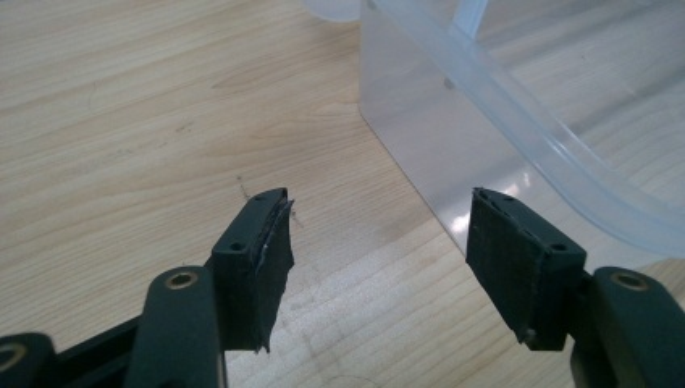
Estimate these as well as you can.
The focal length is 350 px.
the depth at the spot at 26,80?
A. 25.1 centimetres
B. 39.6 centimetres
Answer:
A. 25.1 centimetres
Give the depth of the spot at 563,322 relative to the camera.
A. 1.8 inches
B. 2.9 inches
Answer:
B. 2.9 inches
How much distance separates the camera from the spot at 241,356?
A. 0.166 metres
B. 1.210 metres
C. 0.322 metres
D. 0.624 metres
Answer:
A. 0.166 metres
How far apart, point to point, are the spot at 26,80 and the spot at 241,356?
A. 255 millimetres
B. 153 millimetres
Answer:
A. 255 millimetres
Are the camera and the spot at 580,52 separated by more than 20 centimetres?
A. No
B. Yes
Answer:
B. Yes
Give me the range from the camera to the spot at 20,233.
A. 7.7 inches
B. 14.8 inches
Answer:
A. 7.7 inches
